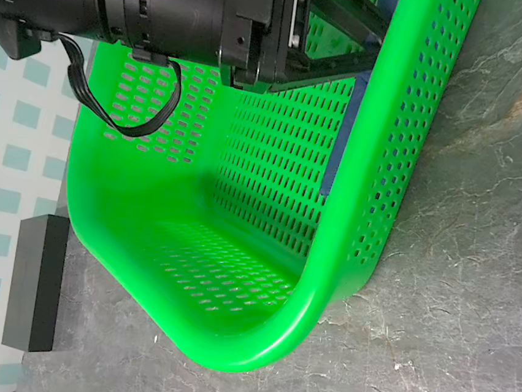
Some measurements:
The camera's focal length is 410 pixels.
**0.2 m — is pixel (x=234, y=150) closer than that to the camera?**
Nope

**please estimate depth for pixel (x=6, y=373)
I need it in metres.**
About 0.673 m.

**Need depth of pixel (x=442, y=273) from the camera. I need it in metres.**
About 0.210 m from the camera.

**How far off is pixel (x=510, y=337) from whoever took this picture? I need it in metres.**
Estimated at 0.178 m.

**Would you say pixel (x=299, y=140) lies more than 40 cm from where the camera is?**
Nope

